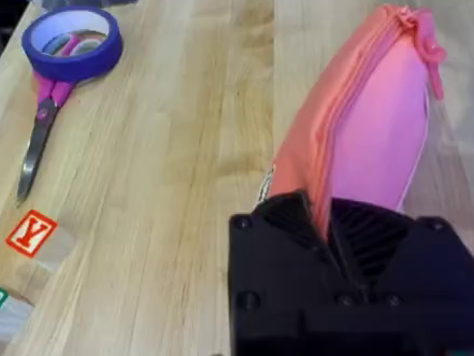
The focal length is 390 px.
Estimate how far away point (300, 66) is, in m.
0.366
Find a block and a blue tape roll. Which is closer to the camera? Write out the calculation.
Block: pixel (42, 241), depth: about 27.7 cm
Blue tape roll: pixel (70, 18), depth: about 42.9 cm
Compare the depths: 27.7 < 42.9
Answer: block
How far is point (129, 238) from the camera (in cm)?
30.0
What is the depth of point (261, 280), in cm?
11.4
